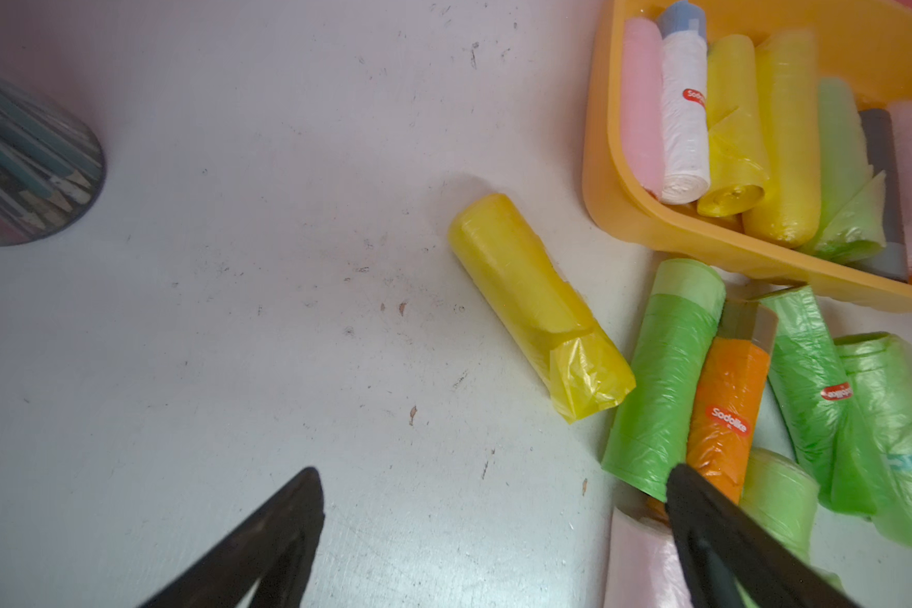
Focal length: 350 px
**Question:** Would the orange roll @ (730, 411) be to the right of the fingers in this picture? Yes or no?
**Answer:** Yes.

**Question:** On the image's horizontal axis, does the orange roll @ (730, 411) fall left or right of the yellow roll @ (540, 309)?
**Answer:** Right.

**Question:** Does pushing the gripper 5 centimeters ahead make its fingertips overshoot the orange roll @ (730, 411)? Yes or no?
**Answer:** No.

